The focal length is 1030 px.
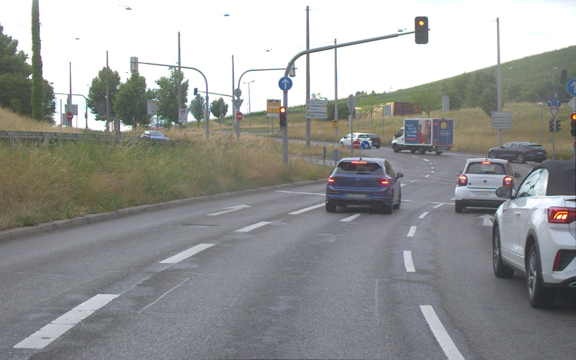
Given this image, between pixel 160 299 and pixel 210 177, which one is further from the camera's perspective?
pixel 210 177

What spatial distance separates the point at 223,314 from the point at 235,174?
24311 millimetres

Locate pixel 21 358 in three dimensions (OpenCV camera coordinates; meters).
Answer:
(-1.94, 1.33, 7.55)

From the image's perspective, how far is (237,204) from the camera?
2867 centimetres

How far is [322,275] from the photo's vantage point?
1284cm

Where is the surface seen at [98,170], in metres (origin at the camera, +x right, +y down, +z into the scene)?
(-4.58, -0.14, 25.06)

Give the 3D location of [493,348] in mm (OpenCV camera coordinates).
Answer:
(1659, 1361, 8206)

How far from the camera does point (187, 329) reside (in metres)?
8.88

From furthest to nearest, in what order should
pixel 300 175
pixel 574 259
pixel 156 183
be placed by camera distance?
pixel 300 175
pixel 156 183
pixel 574 259

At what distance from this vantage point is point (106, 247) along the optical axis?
1586cm

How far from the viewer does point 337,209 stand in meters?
27.1

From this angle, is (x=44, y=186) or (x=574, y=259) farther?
(x=44, y=186)

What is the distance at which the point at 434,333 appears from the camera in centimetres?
896

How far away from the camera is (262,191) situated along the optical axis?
116 ft

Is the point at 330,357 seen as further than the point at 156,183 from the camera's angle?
No

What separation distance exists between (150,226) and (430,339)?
1191 cm

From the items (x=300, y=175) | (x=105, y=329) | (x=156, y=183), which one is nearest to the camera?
(x=105, y=329)

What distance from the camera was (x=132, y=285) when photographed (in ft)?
38.3

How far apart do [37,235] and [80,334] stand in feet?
31.2

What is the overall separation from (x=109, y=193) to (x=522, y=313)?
14.4 meters

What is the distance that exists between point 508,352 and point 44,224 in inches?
470

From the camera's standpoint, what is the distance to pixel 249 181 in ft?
114

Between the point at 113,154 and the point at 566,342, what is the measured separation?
1935cm
